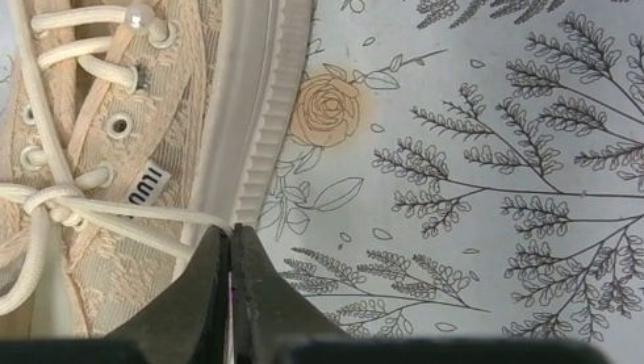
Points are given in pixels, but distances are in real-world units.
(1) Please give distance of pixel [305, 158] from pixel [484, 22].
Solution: 7.4 centimeters
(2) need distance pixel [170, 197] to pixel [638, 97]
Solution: 14.0 centimeters
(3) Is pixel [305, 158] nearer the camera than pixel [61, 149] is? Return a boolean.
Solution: false
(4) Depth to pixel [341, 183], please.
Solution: 20.7 centimeters
